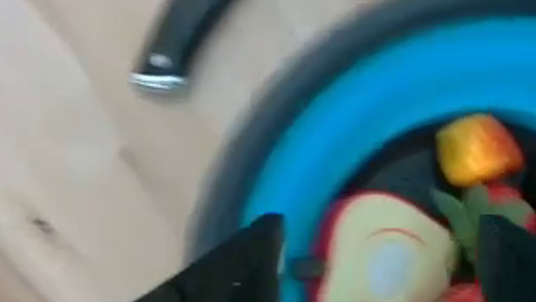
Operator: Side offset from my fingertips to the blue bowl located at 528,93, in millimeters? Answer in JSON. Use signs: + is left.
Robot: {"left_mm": -63}
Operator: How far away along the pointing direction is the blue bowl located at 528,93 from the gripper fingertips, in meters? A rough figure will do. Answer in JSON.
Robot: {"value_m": 0.10}
